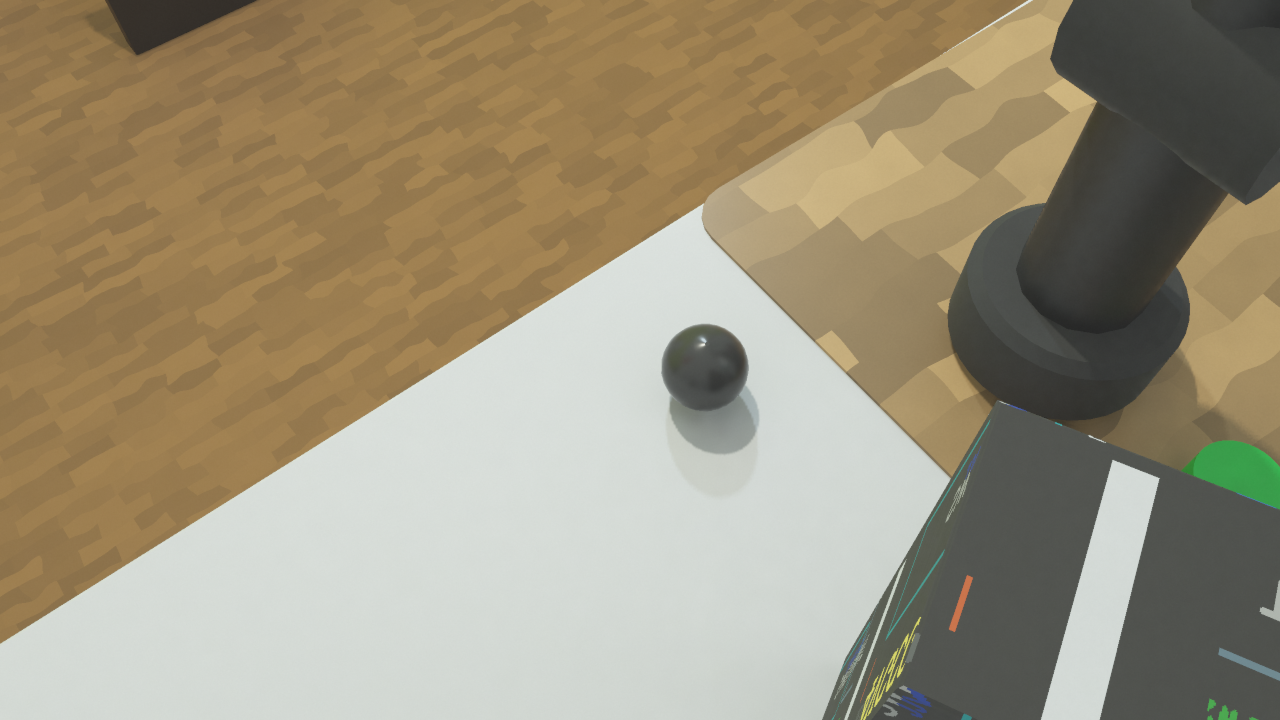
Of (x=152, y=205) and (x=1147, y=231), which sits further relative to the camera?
(x=152, y=205)

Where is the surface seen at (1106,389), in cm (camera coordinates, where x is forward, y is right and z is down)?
(34.6, 15.2, 1.0)

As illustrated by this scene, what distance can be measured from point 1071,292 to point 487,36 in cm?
132.8

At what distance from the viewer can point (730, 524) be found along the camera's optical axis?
1.145ft

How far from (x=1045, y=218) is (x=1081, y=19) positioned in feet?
0.260

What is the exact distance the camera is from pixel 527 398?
1.226 feet

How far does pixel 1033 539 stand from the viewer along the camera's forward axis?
0.172 m

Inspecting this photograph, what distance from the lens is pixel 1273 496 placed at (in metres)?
0.331

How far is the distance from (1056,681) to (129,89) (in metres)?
1.582

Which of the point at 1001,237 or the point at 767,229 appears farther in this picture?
the point at 767,229

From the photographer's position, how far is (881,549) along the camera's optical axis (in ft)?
1.130

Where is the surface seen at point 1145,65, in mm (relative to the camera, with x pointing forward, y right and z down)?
(259, 123, -72)

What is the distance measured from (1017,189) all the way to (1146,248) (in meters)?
0.121

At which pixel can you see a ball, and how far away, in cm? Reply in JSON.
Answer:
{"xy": [704, 367], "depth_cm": 34.8}

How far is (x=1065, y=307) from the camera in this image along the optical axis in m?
0.339

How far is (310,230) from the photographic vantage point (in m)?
1.345

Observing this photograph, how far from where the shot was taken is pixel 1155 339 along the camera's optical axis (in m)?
0.344

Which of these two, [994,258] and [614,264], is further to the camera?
[614,264]
